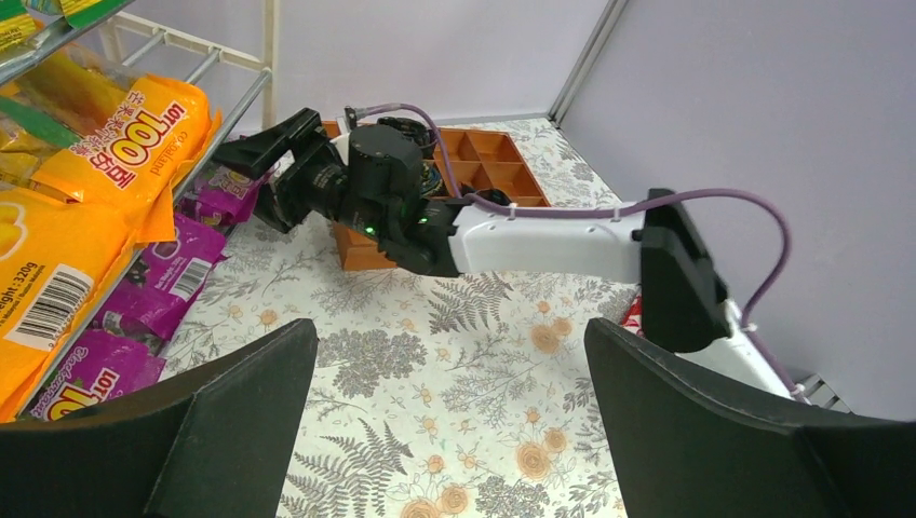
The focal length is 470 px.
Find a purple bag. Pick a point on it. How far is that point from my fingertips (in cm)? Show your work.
Where the fingertips would meet: at (453, 322), depth ≈ 14.9 cm
Purple bag: at (147, 304), depth ≈ 41.9 cm
Ahead = object depth − fingertip depth = 41.9 − 14.9 = 27.0 cm
Right of the fingertips ≈ -28.3 cm
Down from the fingertips ≈ 1.9 cm
Distance = √(ahead² + right² + down²) = √(27.0² + (-28.3)² + 1.9²) = 39.2 cm
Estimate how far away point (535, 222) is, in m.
0.430
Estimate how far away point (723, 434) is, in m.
0.073
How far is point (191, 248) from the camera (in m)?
0.470
